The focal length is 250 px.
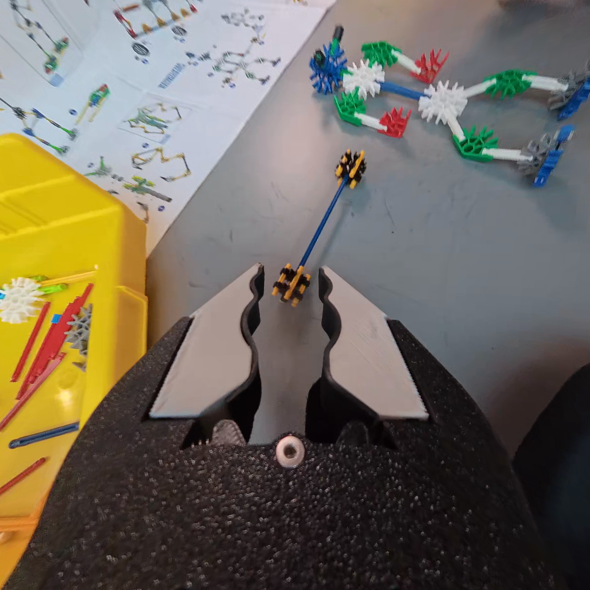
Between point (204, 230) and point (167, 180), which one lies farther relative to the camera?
point (167, 180)

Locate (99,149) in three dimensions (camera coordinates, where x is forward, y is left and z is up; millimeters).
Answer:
(263, 208, 155)

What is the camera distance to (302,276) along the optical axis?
177 mm

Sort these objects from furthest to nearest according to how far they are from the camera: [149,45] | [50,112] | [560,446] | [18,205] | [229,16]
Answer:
[229,16] > [149,45] > [50,112] > [18,205] > [560,446]

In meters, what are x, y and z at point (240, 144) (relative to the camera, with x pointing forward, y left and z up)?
(0.247, 0.054, 0.150)

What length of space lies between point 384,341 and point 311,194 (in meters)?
0.169

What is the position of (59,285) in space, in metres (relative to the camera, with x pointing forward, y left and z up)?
(0.204, 0.194, 0.007)

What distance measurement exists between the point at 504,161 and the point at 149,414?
29.0 centimetres

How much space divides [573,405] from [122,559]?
7.72 inches

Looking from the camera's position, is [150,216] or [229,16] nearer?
[150,216]

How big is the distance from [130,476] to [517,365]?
0.658 feet

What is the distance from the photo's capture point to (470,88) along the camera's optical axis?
216 millimetres

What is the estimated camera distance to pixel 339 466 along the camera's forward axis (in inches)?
1.97

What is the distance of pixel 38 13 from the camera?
231 mm

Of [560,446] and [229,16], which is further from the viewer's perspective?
[229,16]

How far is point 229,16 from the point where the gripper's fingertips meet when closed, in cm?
39.5

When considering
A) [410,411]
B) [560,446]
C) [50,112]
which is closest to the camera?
[410,411]

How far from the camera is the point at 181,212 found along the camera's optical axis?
0.227m

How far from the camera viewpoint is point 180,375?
73mm

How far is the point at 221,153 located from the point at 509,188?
254mm

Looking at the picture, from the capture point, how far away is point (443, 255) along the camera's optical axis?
0.184 meters

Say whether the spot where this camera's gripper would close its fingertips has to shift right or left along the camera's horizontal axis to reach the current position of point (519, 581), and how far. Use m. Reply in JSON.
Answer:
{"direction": "right", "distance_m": 0.034}

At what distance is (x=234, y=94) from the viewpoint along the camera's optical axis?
272mm

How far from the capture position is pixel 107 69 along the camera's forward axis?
28.7 centimetres

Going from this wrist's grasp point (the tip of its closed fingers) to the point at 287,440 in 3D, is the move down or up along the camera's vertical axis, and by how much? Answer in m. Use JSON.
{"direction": "down", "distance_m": 0.048}

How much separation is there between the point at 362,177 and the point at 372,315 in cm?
16.5

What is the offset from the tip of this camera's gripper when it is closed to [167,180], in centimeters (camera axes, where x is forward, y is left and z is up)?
(8.9, 12.4, 9.7)
